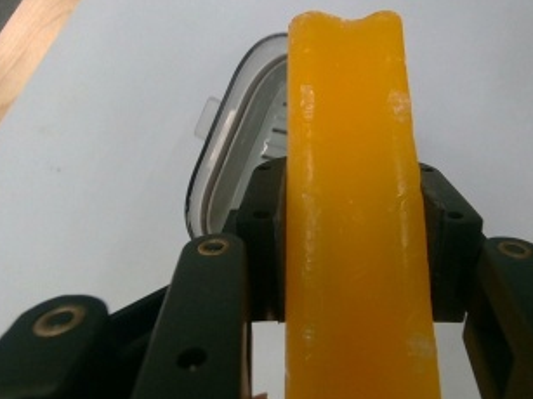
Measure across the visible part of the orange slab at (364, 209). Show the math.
True span ~ 3.2 cm
Opposite edges: (287, 209), (422, 209)
Span in the image = 422 - 287 = 135 px
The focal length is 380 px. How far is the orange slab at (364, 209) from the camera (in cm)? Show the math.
Depth = focal length * true span / span in the image = 380 * 3.2 / 135 = 9.0 cm
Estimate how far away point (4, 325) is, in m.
0.225
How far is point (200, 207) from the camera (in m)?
0.184
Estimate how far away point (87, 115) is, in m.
0.250
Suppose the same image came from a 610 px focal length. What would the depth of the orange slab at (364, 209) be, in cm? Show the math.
Depth = focal length * true span / span in the image = 610 * 3.2 / 135 = 14.5 cm
